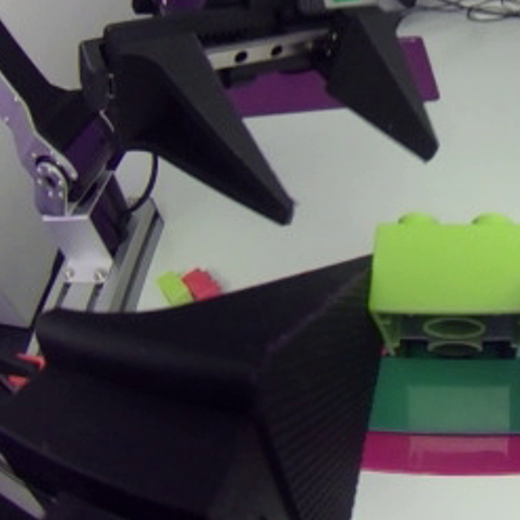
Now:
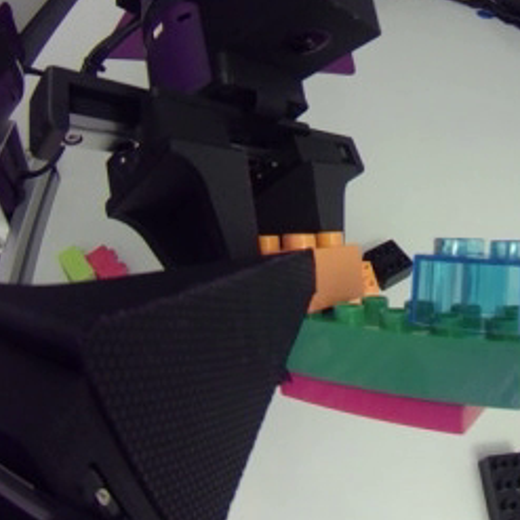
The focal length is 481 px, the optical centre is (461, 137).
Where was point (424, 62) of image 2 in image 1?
[507, 79]
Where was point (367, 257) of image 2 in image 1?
hidden
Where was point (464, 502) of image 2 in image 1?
out of view
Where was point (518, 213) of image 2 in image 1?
out of view
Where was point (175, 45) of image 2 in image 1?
moved
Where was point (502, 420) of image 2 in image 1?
out of view
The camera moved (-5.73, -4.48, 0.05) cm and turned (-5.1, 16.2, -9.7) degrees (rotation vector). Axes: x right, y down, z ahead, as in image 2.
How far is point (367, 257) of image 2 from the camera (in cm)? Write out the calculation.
Same point in image 1: hidden, so can't triangulate
Depth by eye ≈ 38.0 cm
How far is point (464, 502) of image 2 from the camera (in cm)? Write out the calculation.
Same point in image 1: out of view, so can't triangulate
Depth by eye ≈ 25.6 cm
